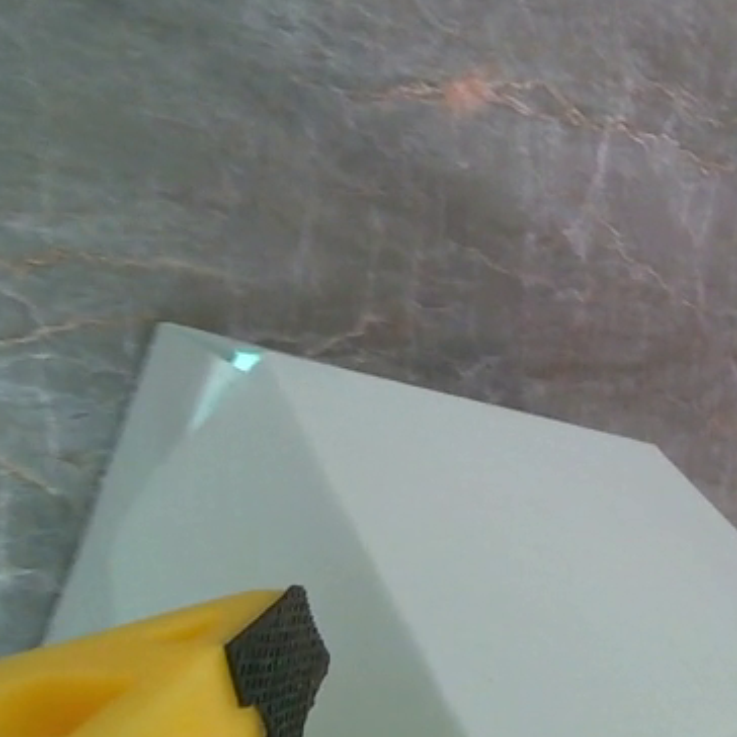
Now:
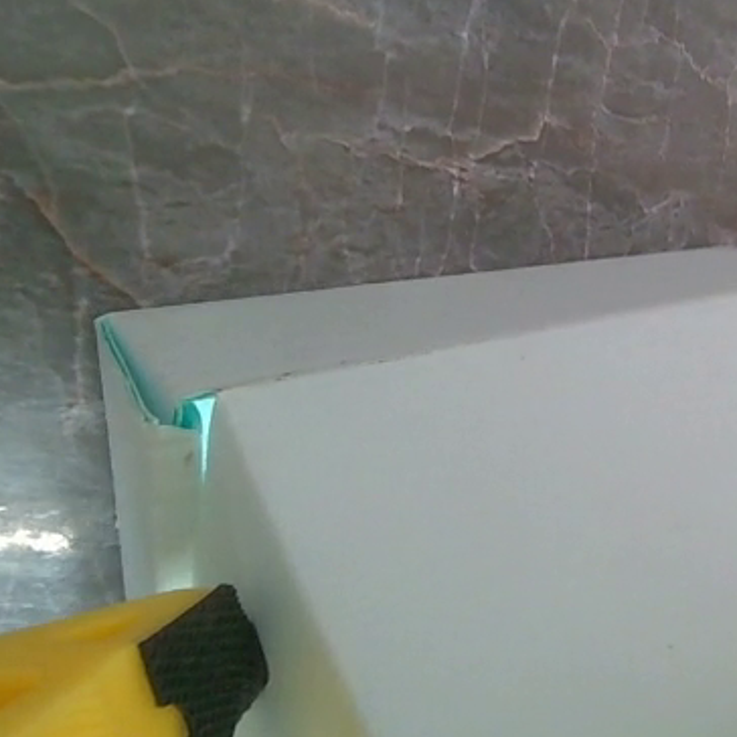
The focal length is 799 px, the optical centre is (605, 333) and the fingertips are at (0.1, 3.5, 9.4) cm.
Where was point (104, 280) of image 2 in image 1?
[21, 476]
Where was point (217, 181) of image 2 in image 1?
[108, 395]
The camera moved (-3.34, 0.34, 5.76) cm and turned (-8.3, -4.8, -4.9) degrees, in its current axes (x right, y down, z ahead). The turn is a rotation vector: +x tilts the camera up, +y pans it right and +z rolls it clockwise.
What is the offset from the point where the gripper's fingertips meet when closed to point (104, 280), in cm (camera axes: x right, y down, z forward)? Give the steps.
In image 1: (21, 476)
Lens distortion: small, but the shift is too small to rely on once the turn is undone
Estimated depth ≈ 12.3 cm
Right of the camera = (x - centre x) * depth / focal length = (104 - 605) * 12.3 / 799 = -7.7 cm
Down from the camera = (y - centre y) * depth / focal length = (280 - 333) * 12.3 / 799 = -0.8 cm
From the fingertips = (right, down, depth) - fingertips = (-7.7, -0.8, 12.3) - (0.1, 3.5, 9.4) = (-7.8, -4.3, 2.9) cm
Would closing now pinch that exact spot? no
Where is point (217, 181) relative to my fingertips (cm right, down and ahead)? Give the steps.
In image 1: (108, 395)
Lens distortion: small
Without the rotation = (108, 395) rotated by (8.3, 4.8, 4.9) degrees = (197, 241)
Parallax in y = 241 - 181 = 60 px
Pixels from centre = 241 - 333 = -92 px
Depth = (focal length * move down - pixels from centre * move ahead) / parallax = (799 * 0.34 - (-92) * 5.76) / 60 = (271.66 - (-529.92)) / 60 = 801.58 / 60 = 13.4 cm
Right of the camera = (x - centre x) * depth / focal length = (217 - 605) * 13.4 / 799 = -6.5 cm
Down from the camera = (y - centre y) * depth / focal length = (181 - 333) * 13.4 / 799 = -2.5 cm
From the fingertips = (right, down, depth) - fingertips = (-6.5, -2.5, 13.4) - (0.1, 3.5, 9.4) = (-6.6, -6.0, 4.0) cm
Would closing now pinch that exact spot? no
